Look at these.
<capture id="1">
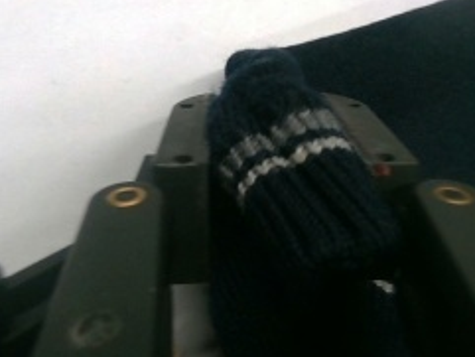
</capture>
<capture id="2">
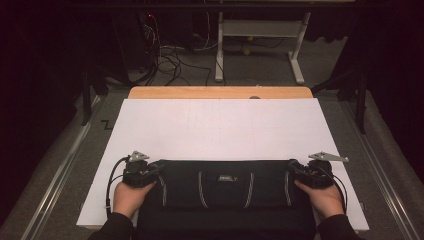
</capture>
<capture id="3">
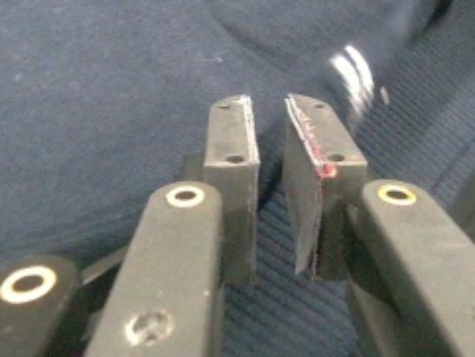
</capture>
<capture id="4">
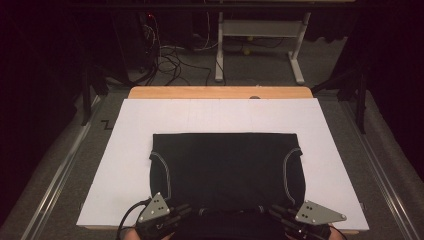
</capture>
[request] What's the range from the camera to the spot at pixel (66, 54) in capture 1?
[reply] 13.9 cm
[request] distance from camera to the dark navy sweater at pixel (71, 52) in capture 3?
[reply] 17.1 cm
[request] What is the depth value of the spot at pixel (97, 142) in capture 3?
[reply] 15.1 cm
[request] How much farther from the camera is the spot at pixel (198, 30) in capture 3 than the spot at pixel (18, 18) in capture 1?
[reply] 4.4 cm
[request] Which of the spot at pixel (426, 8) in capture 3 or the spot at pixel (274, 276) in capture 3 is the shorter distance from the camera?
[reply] The spot at pixel (274, 276) in capture 3
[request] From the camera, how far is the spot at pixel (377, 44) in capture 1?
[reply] 15.8 cm
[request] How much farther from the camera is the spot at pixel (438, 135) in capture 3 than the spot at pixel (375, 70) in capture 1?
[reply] 2.6 cm
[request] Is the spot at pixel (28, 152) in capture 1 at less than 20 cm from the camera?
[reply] Yes
